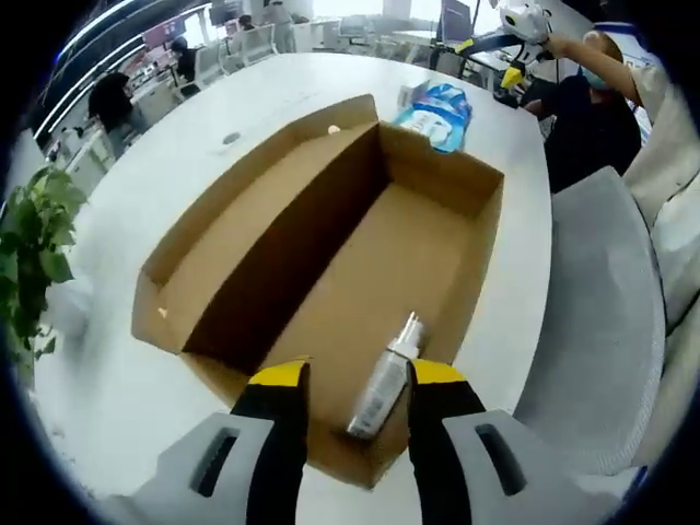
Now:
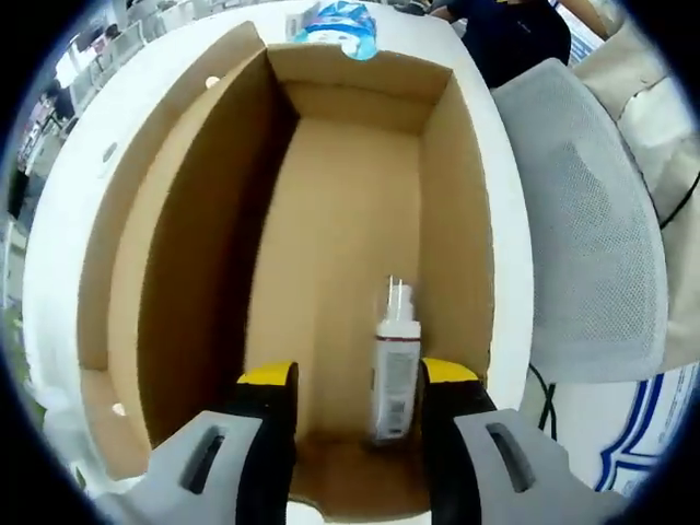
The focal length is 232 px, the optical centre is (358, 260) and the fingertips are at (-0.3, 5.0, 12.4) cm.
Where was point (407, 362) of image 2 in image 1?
[398, 373]
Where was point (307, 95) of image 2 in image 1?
[399, 167]
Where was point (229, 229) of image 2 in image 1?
[314, 243]
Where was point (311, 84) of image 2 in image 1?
[403, 160]
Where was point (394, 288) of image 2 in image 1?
[411, 321]
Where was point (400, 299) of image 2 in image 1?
[412, 329]
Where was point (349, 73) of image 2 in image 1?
[431, 160]
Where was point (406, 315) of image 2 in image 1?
[412, 341]
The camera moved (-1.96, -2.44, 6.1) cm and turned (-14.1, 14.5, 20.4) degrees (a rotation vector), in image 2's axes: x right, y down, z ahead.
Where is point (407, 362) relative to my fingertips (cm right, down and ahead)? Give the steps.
Match in image 1: (398, 373)
Lens distortion: small
Without the rotation = (398, 373) rotated by (14.1, -14.5, -20.4) degrees = (363, 299)
Disparity in y = 299 - 362 = -63 px
Pixels from centre = 299 - 260 = 39 px
Depth = (focal length * move down - pixels from centre * move ahead) / disparity = (232 * (-2.44) - 39 * 6.1) / (-63) = (-566.08 - 237.9) / (-63) = -803.98 / (-63) = 12.8 cm
Right of the camera ≈ 2.9 cm
Down from the camera ≈ 6.2 cm
Offset = (right, down, depth) - fingertips = (2.9, 6.2, 12.8) - (-0.3, 5.0, 12.4) = (3.2, 1.2, 0.4) cm
Between the fingers? maybe
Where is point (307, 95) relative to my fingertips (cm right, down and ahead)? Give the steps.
Match in image 1: (399, 167)
Lens distortion: too large to triangulate
Depth by eye ≈ 16.8 cm
Right of the camera ≈ -4.6 cm
Down from the camera ≈ -15.0 cm
Offset = (right, down, depth) - fingertips = (-4.6, -15.0, 16.8) - (-0.3, 5.0, 12.4) = (-4.3, -20.0, 4.4) cm
Between the fingers? no
